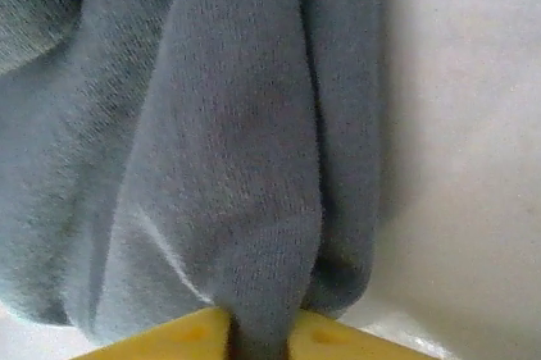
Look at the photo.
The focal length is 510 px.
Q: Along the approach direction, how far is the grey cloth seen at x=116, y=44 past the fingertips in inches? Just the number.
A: 1.8
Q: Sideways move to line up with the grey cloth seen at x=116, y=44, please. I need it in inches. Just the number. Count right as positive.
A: -1.3
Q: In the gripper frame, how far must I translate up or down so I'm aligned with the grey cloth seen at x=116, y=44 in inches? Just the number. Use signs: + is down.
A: -1.7
